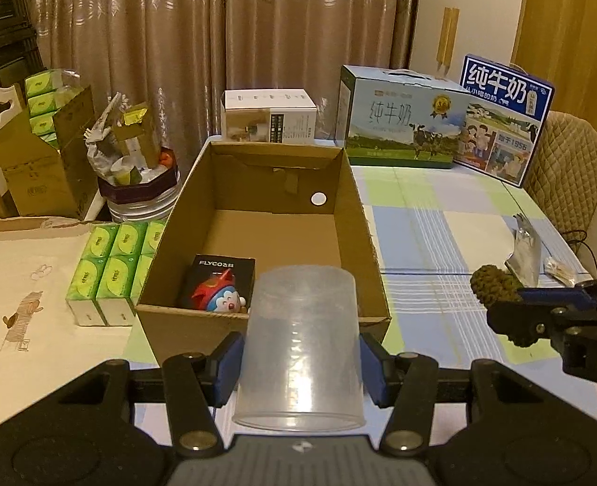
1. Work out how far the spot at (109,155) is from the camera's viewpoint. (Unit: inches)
41.3
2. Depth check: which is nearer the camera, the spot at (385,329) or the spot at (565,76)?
spot at (385,329)
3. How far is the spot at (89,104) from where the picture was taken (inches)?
43.7
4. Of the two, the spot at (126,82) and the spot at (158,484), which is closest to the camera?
spot at (158,484)
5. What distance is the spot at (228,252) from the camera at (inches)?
20.2
